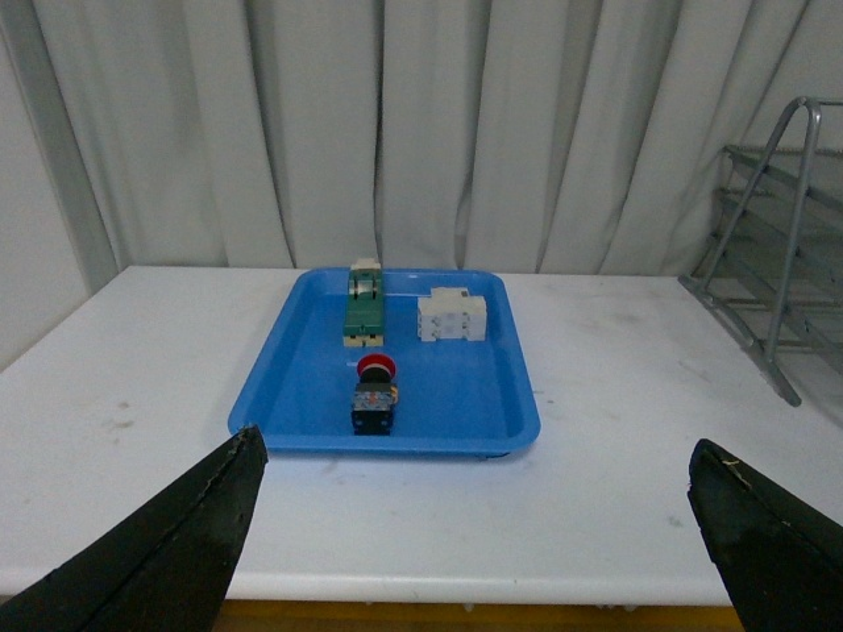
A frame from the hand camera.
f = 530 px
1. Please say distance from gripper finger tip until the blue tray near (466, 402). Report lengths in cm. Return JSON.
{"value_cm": 41.8}
